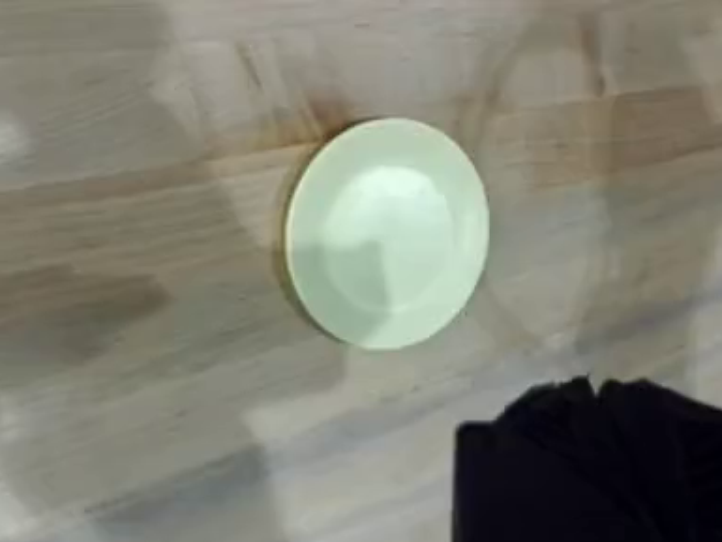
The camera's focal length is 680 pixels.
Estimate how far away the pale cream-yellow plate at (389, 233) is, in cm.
34.0
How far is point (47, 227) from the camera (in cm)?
26.7
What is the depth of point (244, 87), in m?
0.293
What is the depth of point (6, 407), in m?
0.276
